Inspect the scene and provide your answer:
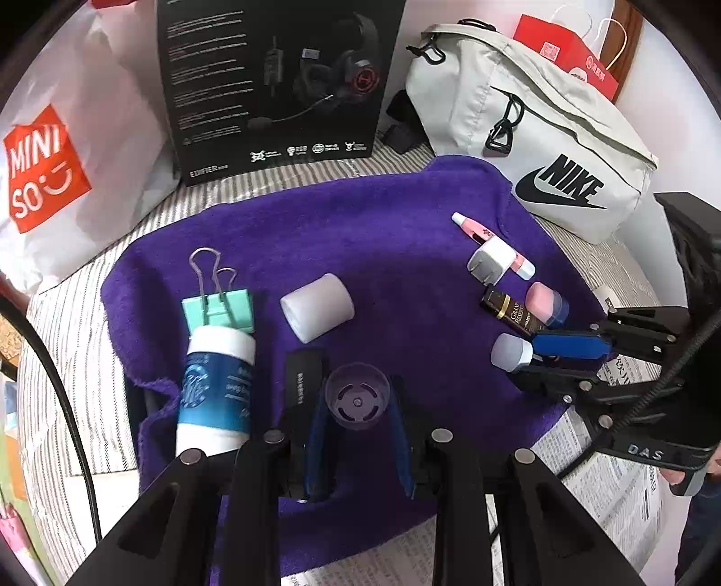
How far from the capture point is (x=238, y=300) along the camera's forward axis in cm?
14.7

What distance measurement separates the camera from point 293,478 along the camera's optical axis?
6.5 centimetres

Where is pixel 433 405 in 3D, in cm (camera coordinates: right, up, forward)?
(4.5, -5.3, 15.0)

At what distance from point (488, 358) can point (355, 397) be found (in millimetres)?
106

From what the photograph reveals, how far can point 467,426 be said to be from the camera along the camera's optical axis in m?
0.145

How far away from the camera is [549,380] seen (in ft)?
0.415

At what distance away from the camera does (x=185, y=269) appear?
16.1 centimetres

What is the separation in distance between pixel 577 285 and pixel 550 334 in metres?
0.077

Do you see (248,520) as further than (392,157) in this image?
No

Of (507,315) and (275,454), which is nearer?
(275,454)

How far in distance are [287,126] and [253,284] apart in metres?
0.165

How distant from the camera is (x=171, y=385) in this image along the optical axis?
111 mm

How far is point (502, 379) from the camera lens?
16.2cm

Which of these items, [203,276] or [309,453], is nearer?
[309,453]

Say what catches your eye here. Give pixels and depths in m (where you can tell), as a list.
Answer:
- clear ribbed cup (357, 397)
- black bar (303, 383): 0.136 m
- blue-and-white bottle (215, 388): 0.107 m

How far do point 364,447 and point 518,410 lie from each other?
0.104 m

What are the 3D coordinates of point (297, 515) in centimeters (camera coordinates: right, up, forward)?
(-3.0, -10.2, 10.9)

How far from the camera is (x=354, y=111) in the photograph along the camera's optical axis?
223 millimetres
